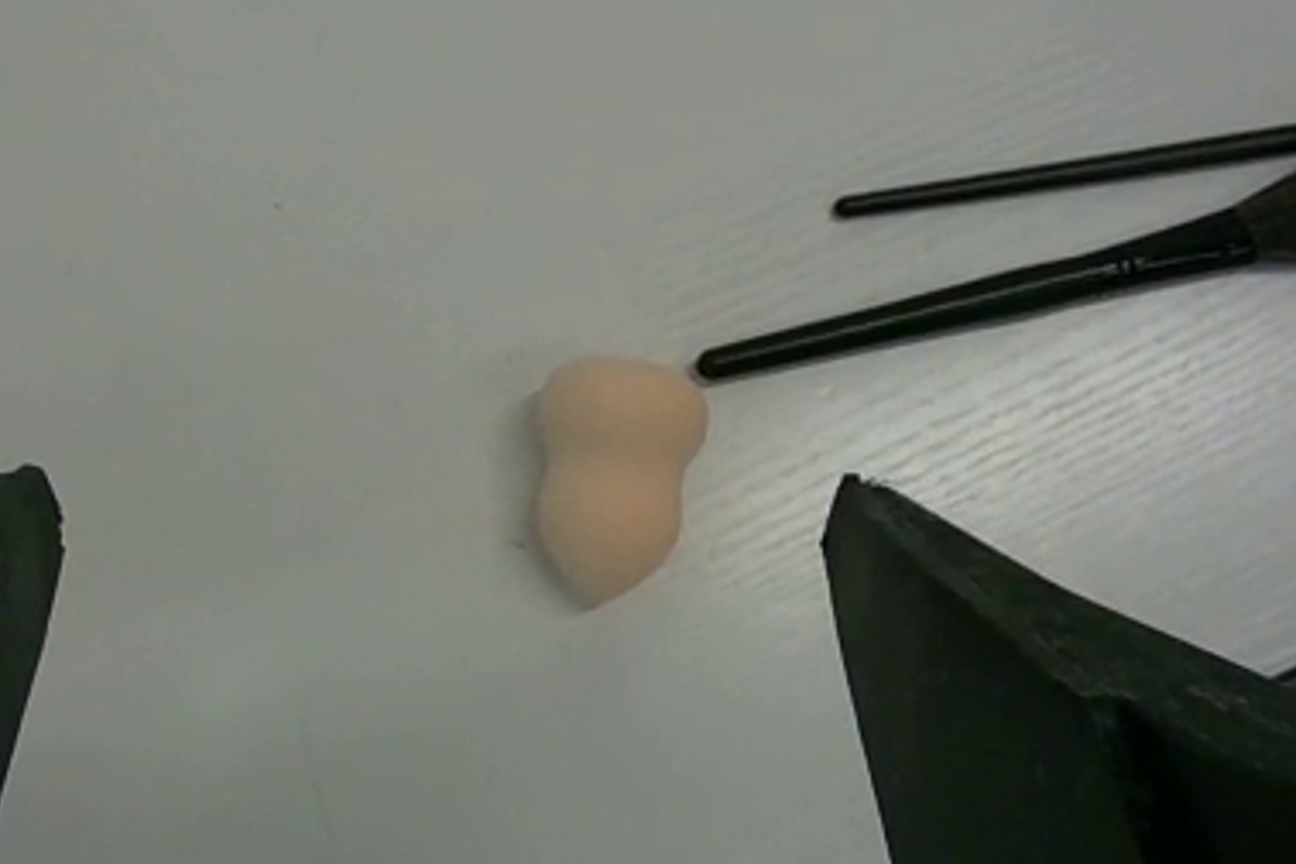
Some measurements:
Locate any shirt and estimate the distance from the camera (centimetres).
no shirt in this image
Give the pixel coordinates of a black brush.
[1037, 282]
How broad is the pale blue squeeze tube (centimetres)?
pale blue squeeze tube not visible
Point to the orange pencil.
not found
Please tell me the depth of the sponge as seen from the camera. Measure in centimetres.
30.5
